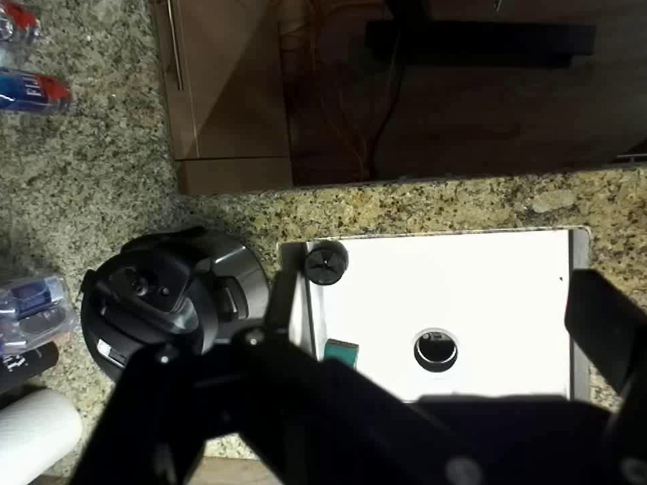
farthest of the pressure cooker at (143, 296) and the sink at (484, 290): sink
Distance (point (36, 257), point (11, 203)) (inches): 4.7
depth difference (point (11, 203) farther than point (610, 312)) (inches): 35.5
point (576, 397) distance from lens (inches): 35.2
